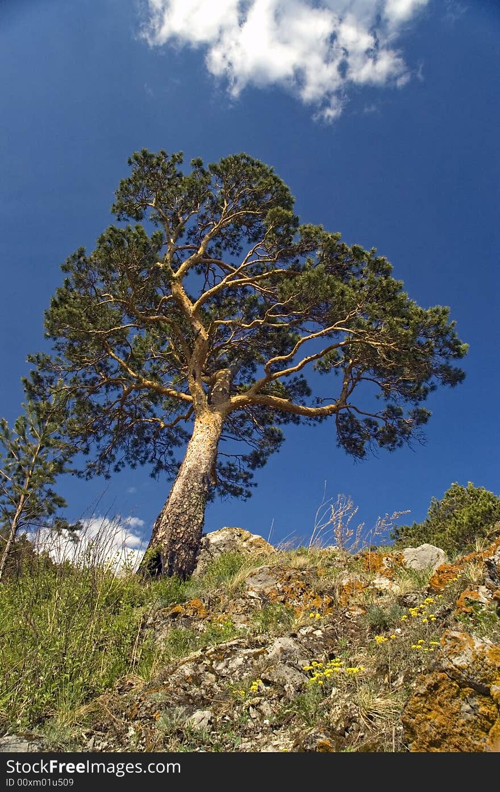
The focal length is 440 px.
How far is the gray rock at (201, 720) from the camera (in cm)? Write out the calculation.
Edge pixels: (187, 719), (211, 719)
Physical span ~ 17.2 cm
Span in pixels = 211 - 187 = 24 px
Distance = focal length * physical span / span in pixels = 440 * 17.2 / 24 = 315.3 cm
